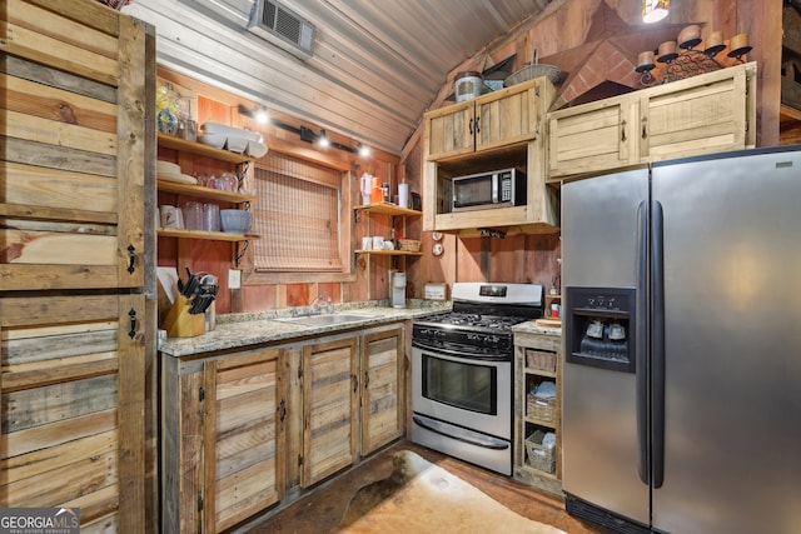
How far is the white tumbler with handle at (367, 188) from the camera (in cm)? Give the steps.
Edges: (367, 172), (364, 204)
Actual size ≈ 29.1 cm
Apparent size = √((367 − 364)² + (204 − 172)²) = 32 px
Focal length ≈ 370 px
Depth = focal length × actual size ÷ apparent size = 370 × 29.1 ÷ 32 = 336.5 cm
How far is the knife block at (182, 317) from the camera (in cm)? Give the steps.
Edges: (179, 294), (179, 338)
Actual size ≈ 22.7 cm
Apparent size = 338 − 294 = 44 px
Depth = focal length × actual size ÷ apparent size = 370 × 22.7 ÷ 44 = 190.9 cm
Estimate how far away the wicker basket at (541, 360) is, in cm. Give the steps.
Edges: (525, 358), (556, 363)
Actual size ≈ 20.0 cm
Apparent size = √((556 − 525)² + (363 − 358)²) = 31 px
Depth = focal length × actual size ÷ apparent size = 370 × 20.0 ÷ 31 = 238.7 cm
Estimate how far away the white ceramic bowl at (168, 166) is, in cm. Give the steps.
Edges: (156, 166), (180, 168)
Actual size ≈ 12.7 cm
Apparent size = √((180 − 156)² + (168 − 166)²) = 24 px
Depth = focal length × actual size ÷ apparent size = 370 × 12.7 ÷ 24 = 195.8 cm
